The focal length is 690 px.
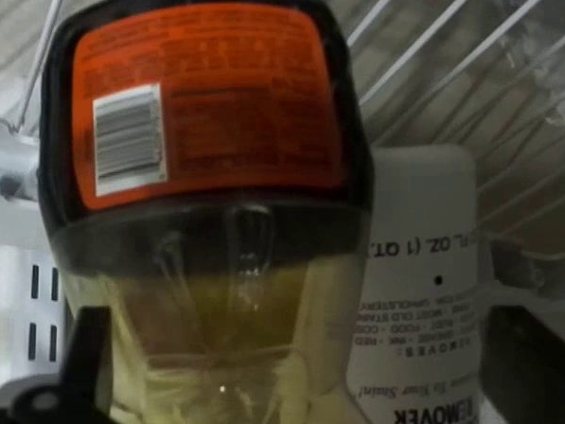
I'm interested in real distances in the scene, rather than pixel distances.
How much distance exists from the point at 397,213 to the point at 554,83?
1.756 ft

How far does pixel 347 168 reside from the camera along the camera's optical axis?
0.643 ft

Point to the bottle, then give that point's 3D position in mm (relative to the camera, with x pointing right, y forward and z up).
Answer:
(213, 282), at (-18, 178, -18)

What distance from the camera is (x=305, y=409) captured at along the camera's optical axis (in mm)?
184

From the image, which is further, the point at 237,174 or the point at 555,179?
the point at 555,179

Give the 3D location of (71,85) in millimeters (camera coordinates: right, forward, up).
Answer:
(-61, 197, 37)

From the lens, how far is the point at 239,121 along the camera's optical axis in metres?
0.187

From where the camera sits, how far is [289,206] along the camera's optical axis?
18.3 cm

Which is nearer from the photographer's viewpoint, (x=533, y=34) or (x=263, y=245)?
(x=263, y=245)

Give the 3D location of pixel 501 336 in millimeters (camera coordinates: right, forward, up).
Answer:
(47, 160, -27)

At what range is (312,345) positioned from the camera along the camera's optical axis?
18.8cm

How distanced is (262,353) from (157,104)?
0.237ft

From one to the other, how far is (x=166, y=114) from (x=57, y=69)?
0.144ft

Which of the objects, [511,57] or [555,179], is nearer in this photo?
[555,179]

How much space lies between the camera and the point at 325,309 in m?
0.191

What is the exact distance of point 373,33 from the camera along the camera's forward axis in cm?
62.6

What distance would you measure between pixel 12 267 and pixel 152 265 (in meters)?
0.200

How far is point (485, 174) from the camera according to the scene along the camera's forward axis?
2.023ft
